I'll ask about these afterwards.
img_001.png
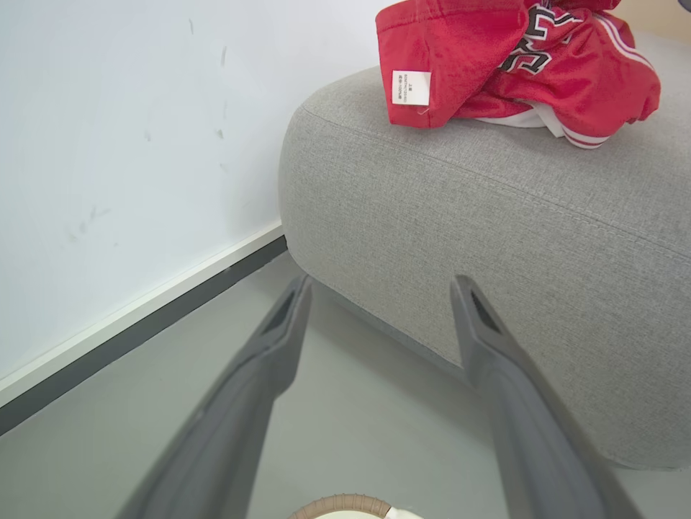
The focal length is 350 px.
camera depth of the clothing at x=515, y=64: 28 cm
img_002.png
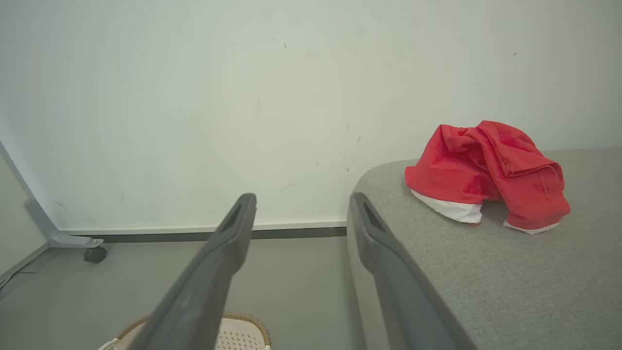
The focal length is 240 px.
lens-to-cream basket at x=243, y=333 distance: 46 cm
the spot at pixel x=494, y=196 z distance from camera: 32 cm
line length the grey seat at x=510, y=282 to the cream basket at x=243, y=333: 45 cm
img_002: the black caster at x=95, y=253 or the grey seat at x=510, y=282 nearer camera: The grey seat
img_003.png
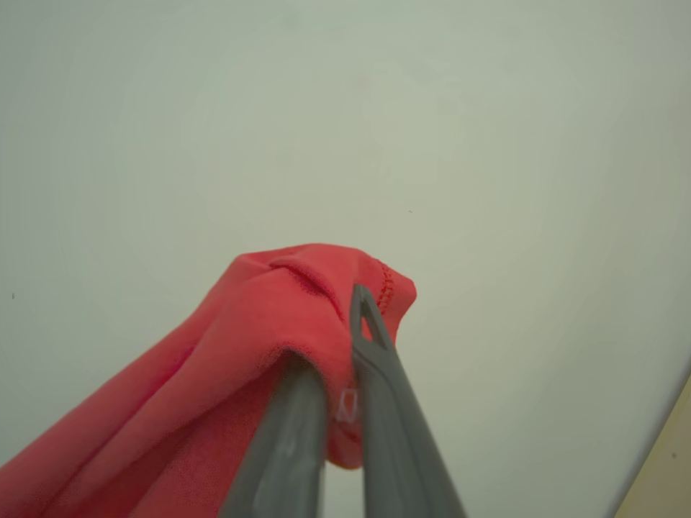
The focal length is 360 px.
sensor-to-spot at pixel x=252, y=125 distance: 49 cm
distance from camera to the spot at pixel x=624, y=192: 55 cm
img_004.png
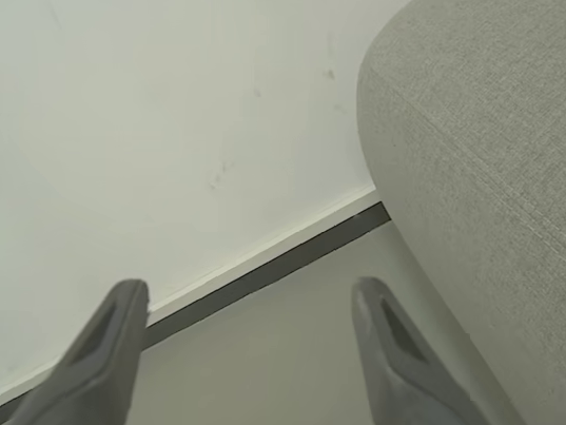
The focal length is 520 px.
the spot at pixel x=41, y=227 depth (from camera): 71 cm
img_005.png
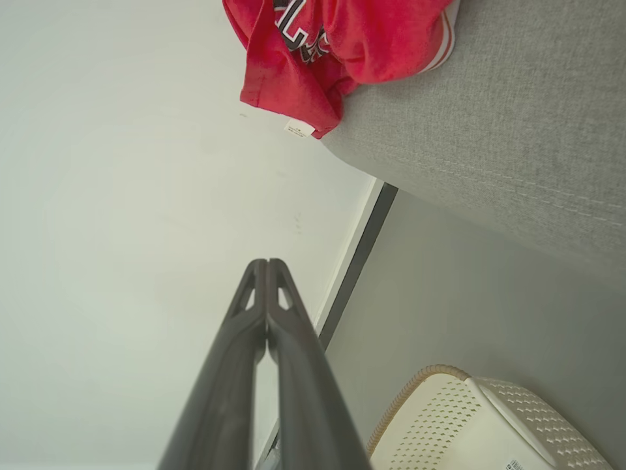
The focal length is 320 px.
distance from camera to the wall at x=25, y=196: 53 cm
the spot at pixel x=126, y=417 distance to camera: 81 cm
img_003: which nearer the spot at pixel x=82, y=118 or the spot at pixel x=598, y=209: The spot at pixel x=82, y=118
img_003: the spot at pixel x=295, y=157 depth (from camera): 50 cm
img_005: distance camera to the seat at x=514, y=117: 17 cm
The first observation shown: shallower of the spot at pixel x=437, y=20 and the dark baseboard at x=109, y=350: The spot at pixel x=437, y=20
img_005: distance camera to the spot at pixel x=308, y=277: 77 cm
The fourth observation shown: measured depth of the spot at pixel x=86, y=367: 8 cm
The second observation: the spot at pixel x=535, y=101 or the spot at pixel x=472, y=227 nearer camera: The spot at pixel x=472, y=227
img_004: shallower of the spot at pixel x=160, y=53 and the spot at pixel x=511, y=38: The spot at pixel x=511, y=38
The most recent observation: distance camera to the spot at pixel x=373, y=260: 80 cm
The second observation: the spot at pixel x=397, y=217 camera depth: 38 cm
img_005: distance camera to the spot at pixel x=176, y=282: 68 cm
